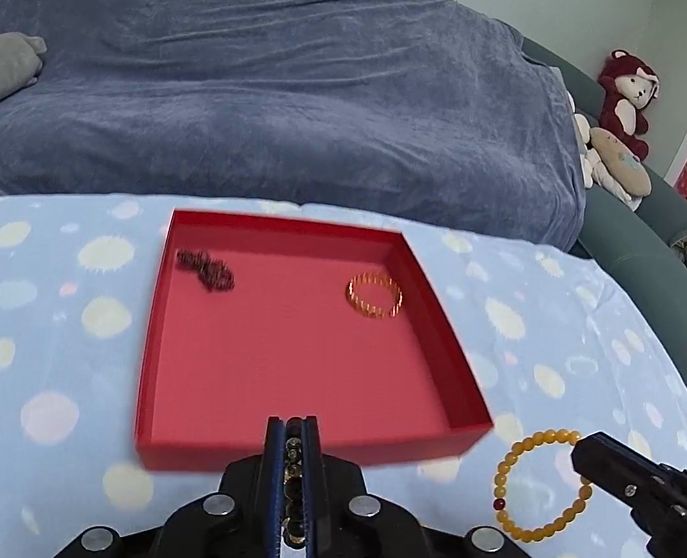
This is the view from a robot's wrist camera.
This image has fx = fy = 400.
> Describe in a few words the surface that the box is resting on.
Light blue cloth with pale spots
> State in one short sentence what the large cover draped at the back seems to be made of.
It seems to be made of soft, plush fabric.
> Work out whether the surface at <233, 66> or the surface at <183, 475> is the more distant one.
surface at <233, 66>
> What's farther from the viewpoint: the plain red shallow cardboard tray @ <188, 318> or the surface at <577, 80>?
surface at <577, 80>
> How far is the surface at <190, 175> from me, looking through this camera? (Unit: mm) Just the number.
808
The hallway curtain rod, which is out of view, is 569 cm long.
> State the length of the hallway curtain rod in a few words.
569 cm
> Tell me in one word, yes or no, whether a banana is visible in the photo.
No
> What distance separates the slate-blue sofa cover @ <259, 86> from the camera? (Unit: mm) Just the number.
1027
